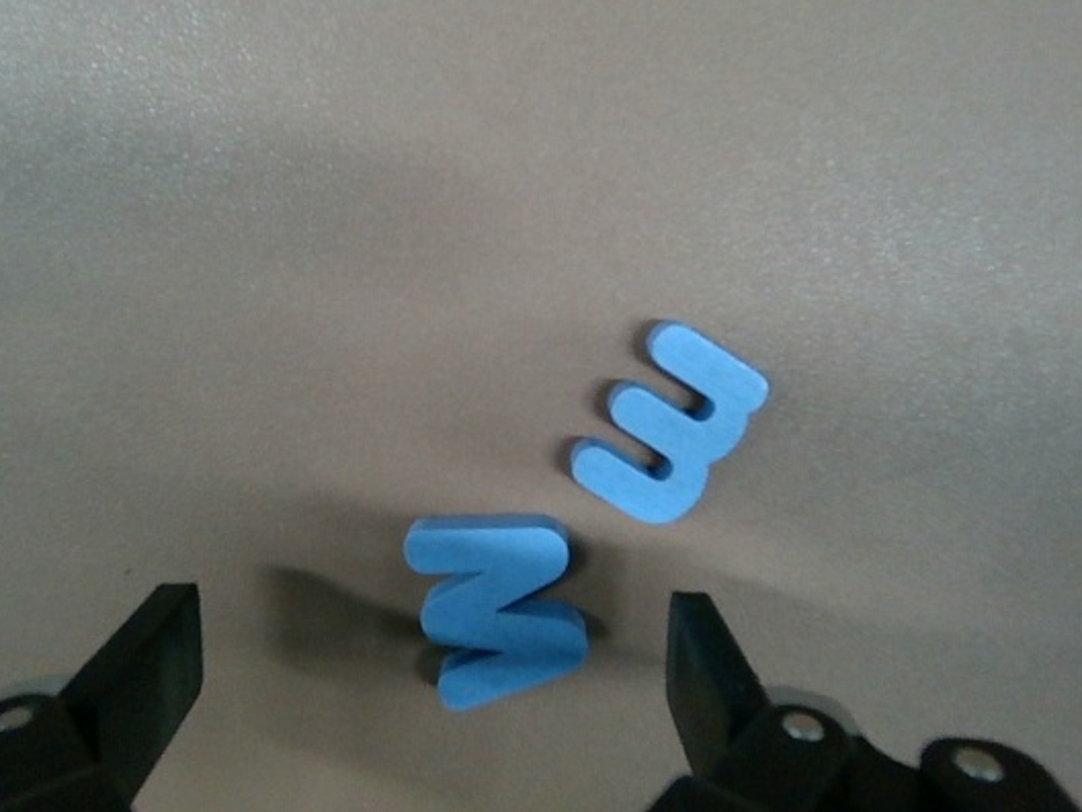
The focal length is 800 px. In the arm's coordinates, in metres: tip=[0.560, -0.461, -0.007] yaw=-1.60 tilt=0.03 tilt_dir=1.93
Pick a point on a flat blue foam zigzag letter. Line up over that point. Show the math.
Flat blue foam zigzag letter: pixel (494, 612)
Where the gripper would land: (436, 629)
Gap right in the image ≈ 0.012 m
Gap up in the image ≈ 0.006 m
Image right, in the arm's axes = (cos(yaw), sin(yaw)) = (cos(-1.60), sin(-1.60)) = (-0.029, -1.000)
Image up, in the arm's axes = (-sin(yaw), cos(yaw)) = (1.000, -0.029)
Move = gap right · image right + gap up · image up = 0.012 · (-0.029, -1.000) + 0.006 · (1.000, -0.029) = (0.006, -0.012) m
Goal = tip + move = (0.560, -0.461) + (0.006, -0.012) = (0.566, -0.473) m
Length of the move = √(0.006² + (-0.012)²) = 0.013 m
Lined up already (within 0.02 m)? 0.013 < 0.02, so yes
